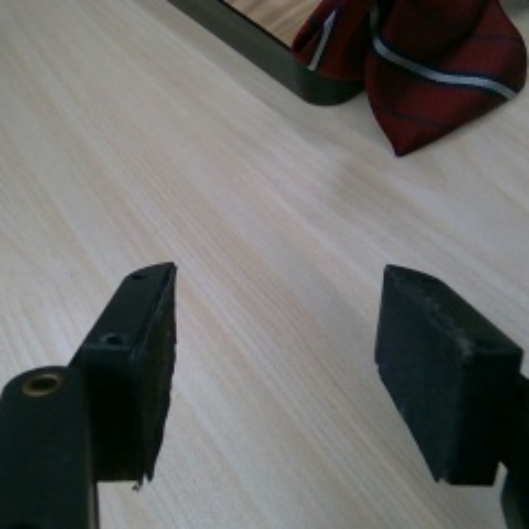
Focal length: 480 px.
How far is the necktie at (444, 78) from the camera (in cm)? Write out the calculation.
True span ≈ 7.7 cm
Endpoints: (333, 78), (523, 78)
Span in pixels = 523 - 333 = 190 px
Distance from the camera = focal length · true span / span in pixels = 480 · 7.7 / 190 = 19.5 cm
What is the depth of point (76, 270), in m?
0.223
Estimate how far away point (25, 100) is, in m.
0.280
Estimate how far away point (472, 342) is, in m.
0.070
